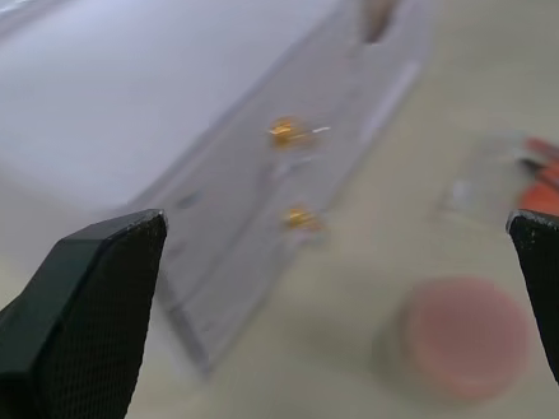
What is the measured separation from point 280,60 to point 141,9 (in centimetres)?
8.8

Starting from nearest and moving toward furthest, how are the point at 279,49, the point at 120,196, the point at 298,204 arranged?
the point at 120,196 < the point at 279,49 < the point at 298,204

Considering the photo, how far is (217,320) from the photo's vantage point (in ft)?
0.707

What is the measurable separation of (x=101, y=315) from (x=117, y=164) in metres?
0.101

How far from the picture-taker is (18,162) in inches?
6.84

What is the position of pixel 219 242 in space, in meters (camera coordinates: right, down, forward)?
(-0.023, 0.012, 0.194)

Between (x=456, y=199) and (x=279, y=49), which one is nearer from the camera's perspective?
(x=279, y=49)

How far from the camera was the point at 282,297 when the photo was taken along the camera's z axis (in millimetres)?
259

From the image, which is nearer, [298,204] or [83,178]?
[83,178]

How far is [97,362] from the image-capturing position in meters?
0.070

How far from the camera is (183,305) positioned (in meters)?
0.190

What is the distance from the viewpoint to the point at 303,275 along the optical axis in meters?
0.266

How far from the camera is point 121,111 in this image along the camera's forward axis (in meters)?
0.185

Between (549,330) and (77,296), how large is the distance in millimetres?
76

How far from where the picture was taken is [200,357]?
0.711ft

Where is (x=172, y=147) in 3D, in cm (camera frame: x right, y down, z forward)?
(-3.5, -2.1, 16.6)

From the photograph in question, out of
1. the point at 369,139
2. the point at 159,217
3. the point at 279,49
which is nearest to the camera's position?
the point at 159,217

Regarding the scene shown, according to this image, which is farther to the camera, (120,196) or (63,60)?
(63,60)

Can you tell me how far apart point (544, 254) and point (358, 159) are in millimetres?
219

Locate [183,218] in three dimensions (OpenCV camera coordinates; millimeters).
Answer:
(-32, 3, 170)

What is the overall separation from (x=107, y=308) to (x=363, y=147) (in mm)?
253

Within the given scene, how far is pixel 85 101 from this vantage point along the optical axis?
7.59 inches

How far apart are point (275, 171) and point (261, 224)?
0.024 m
